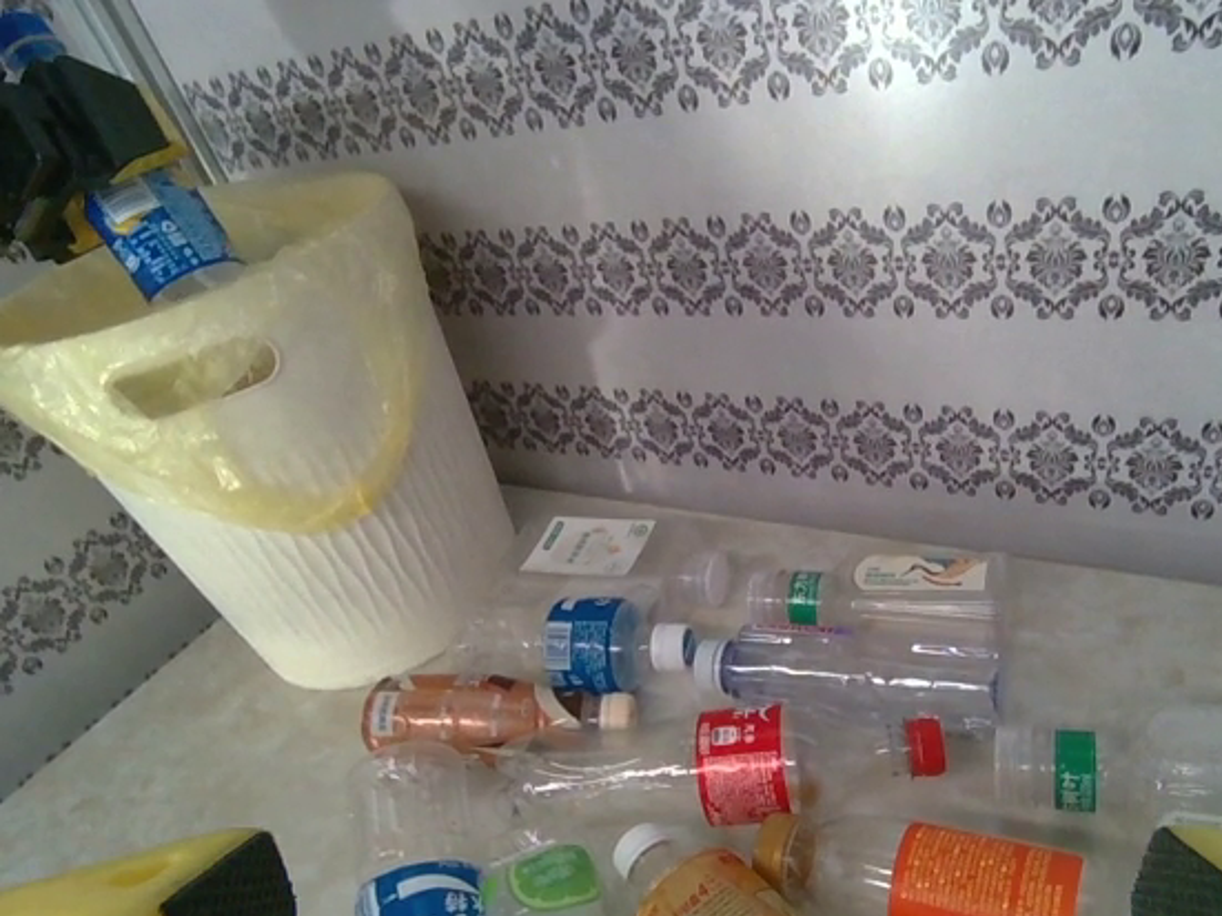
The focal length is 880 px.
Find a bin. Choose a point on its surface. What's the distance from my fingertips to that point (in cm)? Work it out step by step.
Where the fingertips would meet: at (716, 871), depth ≈ 9.3 cm
Bin: at (289, 533), depth ≈ 53.8 cm
Ahead = object depth - fingertip depth = 53.8 - 9.3 = 44.5 cm
Right of the fingertips ≈ -26.1 cm
Down from the fingertips ≈ -4.0 cm
Straight-line distance = sqrt(ahead^2 + right^2 + down^2) = sqrt(44.5^2 + (-26.1)^2 + (-4.0)^2) = 51.7 cm
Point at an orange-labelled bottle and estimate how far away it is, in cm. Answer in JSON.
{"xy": [988, 906], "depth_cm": 35.8}
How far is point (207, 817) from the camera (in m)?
0.58
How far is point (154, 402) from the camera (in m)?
0.47
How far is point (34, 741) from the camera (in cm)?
70.3
